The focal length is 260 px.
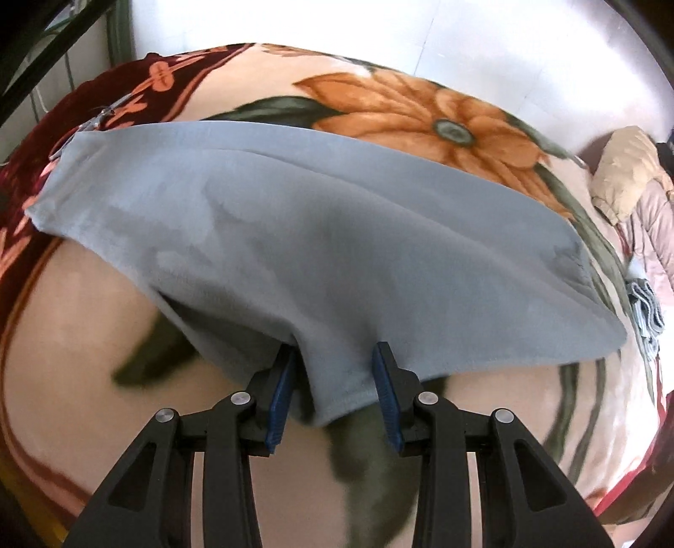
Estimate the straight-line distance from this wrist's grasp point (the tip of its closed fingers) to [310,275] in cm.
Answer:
4.4

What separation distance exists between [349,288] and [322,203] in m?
0.057

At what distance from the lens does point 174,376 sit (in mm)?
107

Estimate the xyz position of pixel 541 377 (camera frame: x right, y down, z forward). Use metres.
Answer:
(0.144, 0.066, 0.132)

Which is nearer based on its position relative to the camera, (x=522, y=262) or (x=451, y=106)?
(x=522, y=262)

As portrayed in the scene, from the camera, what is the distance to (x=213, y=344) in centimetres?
11.6

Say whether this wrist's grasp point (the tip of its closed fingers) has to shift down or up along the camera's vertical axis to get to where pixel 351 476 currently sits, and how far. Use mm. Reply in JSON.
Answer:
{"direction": "down", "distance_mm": 57}

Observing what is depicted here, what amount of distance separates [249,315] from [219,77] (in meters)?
0.442

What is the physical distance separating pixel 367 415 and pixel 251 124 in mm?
243

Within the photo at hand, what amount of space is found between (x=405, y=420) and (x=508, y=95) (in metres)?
0.816

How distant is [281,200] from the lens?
0.504ft

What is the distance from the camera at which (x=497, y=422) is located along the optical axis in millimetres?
60

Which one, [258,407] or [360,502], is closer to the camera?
[258,407]

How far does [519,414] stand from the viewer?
0.121 metres

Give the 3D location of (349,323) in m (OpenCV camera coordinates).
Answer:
(0.006, 0.020, 0.126)

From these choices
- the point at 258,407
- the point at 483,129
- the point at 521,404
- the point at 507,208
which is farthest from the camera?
the point at 483,129

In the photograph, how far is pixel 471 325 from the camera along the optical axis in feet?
0.433

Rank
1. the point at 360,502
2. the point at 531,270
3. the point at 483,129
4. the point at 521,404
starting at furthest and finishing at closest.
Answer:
the point at 483,129
the point at 531,270
the point at 521,404
the point at 360,502

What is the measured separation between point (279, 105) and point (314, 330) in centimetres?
32.7

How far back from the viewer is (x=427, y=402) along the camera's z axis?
0.073m

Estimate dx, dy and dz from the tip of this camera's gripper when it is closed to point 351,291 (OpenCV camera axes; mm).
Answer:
(6, -33, 4)

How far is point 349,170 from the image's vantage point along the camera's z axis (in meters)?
0.188

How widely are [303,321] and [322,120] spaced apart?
277mm

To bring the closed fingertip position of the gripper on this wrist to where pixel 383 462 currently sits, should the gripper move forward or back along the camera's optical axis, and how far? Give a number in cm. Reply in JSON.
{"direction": "back", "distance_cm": 2.4}

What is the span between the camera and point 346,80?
1.115 ft

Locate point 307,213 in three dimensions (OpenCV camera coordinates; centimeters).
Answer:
(-1.8, -4.1, 15.0)

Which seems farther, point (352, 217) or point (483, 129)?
point (483, 129)
